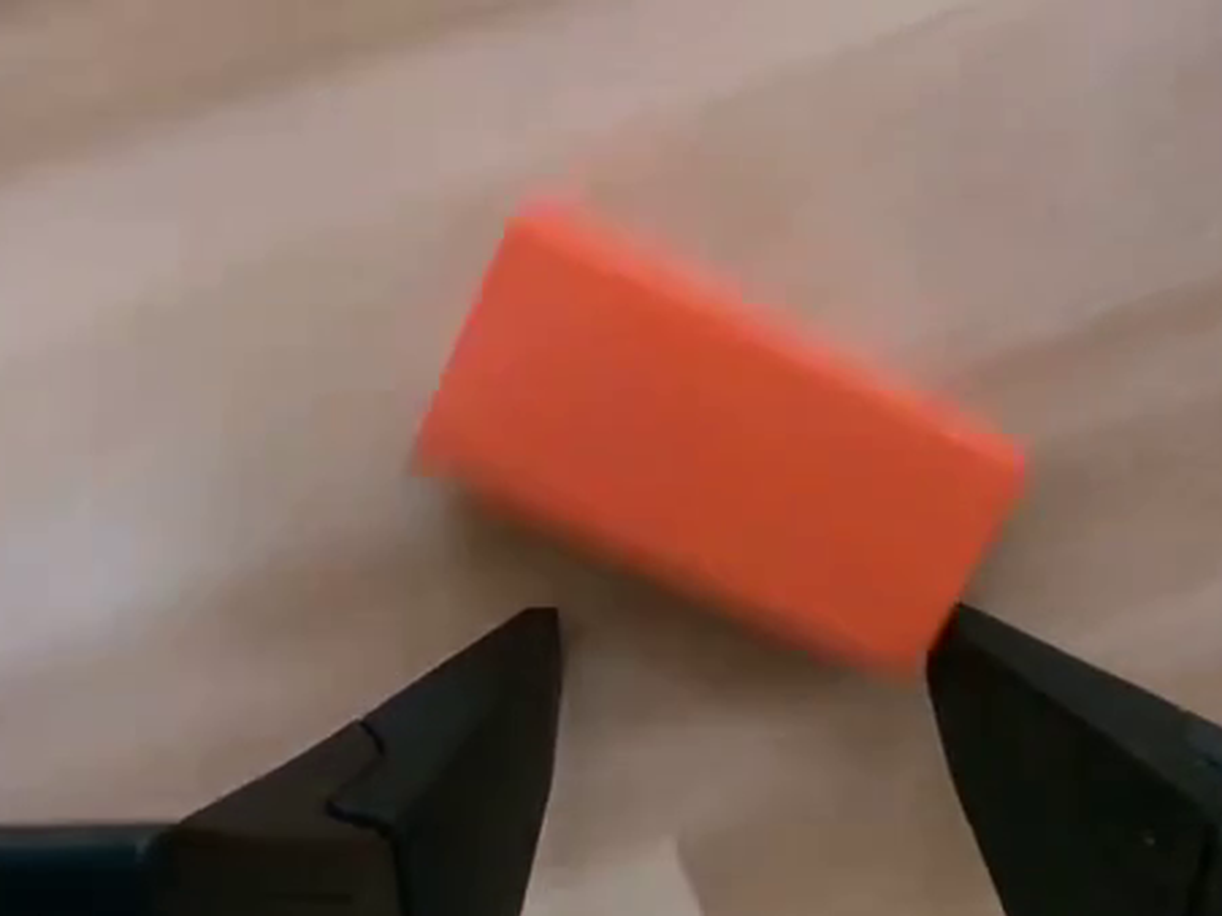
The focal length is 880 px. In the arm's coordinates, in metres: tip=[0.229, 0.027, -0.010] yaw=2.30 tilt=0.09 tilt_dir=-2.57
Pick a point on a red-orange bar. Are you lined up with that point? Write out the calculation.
Red-orange bar: at (719, 467)
Going straight down, the gripper lands at: (752, 621)
Error right in the image ≈ -0.006 m
Error up in the image ≈ 0.025 m
Image right, in the arm's axes = (cos(yaw), sin(yaw)) = (cos(2.30), sin(2.30)) = (-0.666, 0.746)
Image up, in the arm's axes = (-sin(yaw), cos(yaw)) = (-0.746, -0.666)
Move = error right × image right + error up × image up = -0.006 × (-0.666, 0.746) + 0.025 × (-0.746, -0.666) = (-0.015, -0.021) m
New position = tip + move = (0.229, 0.027) + (-0.015, -0.021) = (0.214, 0.006) m
Length of the move = √((-0.015)² + (-0.021)²) = 0.026 m
Lined up (within 0.02 m)? 0.026 ≥ 0.02, so no
